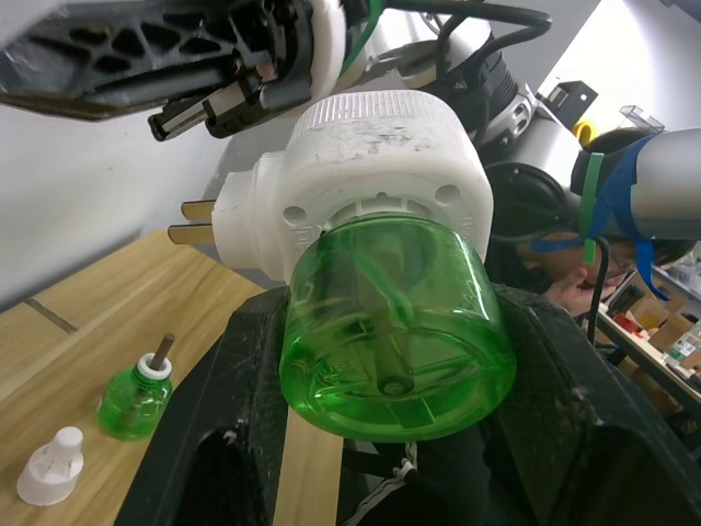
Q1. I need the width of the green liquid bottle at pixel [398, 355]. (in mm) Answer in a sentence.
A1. Width-wise, the green liquid bottle at pixel [398, 355] comes in at 38 mm.

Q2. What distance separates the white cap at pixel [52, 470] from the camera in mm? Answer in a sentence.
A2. Relative to the camera, the white cap at pixel [52, 470] sits at a depth of 229 mm.

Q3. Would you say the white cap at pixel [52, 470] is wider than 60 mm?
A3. no

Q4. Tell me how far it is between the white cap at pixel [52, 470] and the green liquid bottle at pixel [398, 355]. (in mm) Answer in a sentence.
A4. The white cap at pixel [52, 470] and the green liquid bottle at pixel [398, 355] sit about 245 mm from each other.

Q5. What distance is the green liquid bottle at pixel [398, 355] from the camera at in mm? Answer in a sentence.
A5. Measured from the camera, the green liquid bottle at pixel [398, 355] is 74 mm away.

